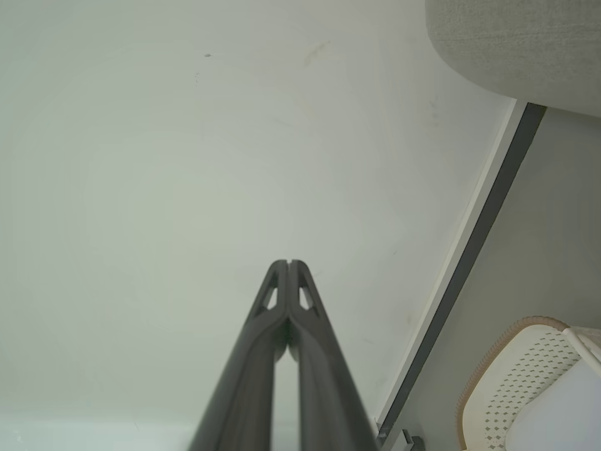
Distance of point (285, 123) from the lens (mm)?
About 547 millimeters
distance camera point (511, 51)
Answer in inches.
About 10.1 inches
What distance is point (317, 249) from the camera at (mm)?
About 668 millimeters
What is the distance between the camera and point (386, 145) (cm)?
About 57.9 centimeters
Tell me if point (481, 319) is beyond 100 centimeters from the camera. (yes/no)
No
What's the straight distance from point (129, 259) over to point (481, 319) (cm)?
About 78.4 centimeters
